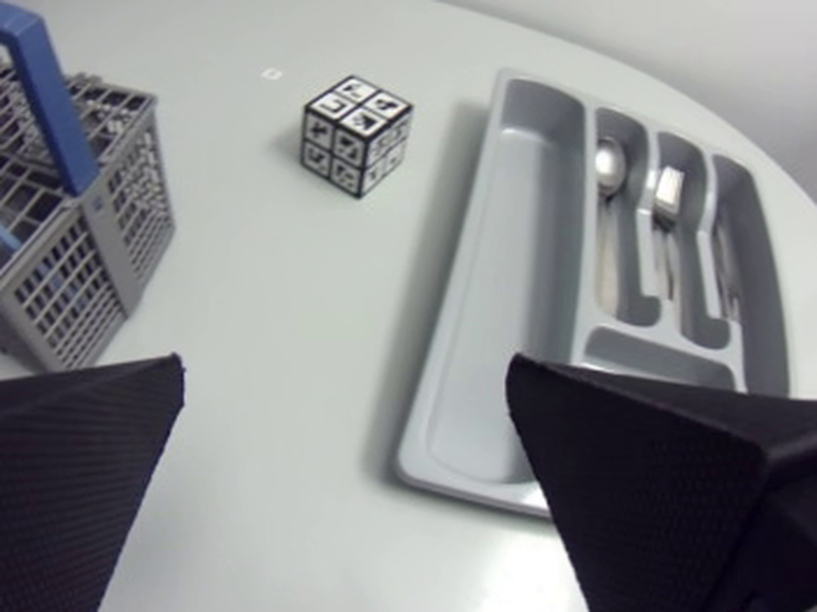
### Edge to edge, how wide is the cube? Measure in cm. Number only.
8.7

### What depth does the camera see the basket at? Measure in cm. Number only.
24.0

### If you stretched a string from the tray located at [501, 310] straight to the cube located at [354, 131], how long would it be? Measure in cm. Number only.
16.2

